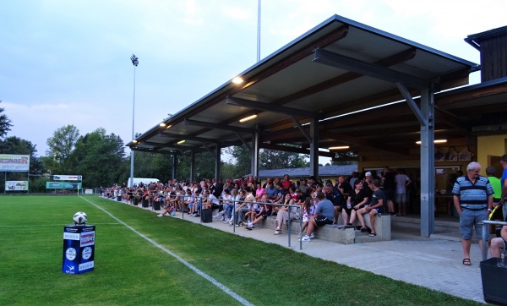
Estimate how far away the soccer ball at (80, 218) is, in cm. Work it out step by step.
Edges: (72, 217), (87, 217)
Actual size ≈ 25.8 cm
Size in the image = 87 - 72 = 15 px
Focal length ≈ 360 px
Distance = focal length * actual size / size in the image = 360 * 25.8 / 15 = 619.2 cm
